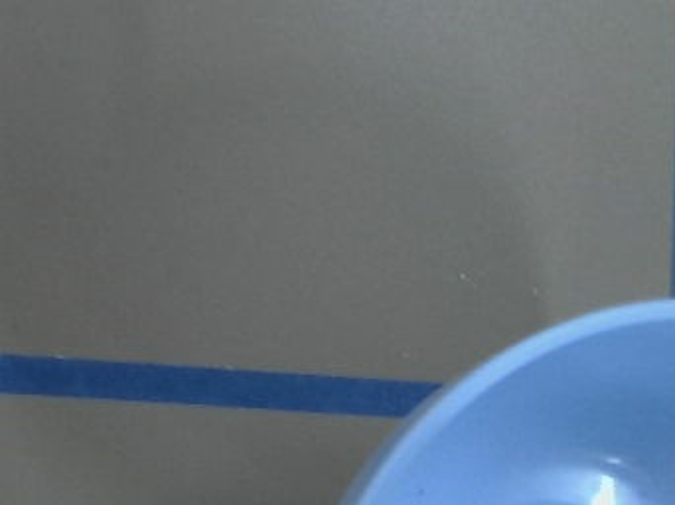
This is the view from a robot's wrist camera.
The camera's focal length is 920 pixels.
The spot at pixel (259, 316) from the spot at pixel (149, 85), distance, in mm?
It's about 67 mm.
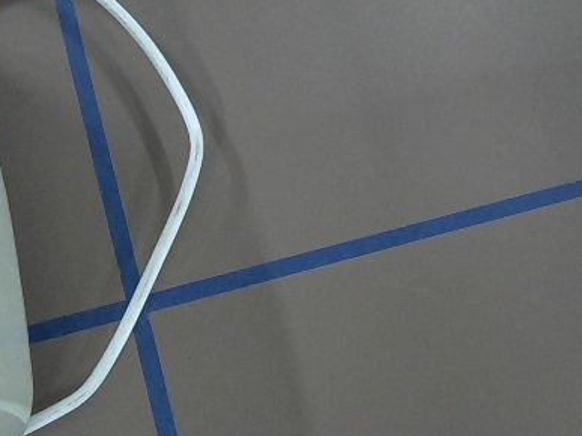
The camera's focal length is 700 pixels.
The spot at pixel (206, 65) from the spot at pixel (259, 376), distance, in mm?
It's about 185 mm.
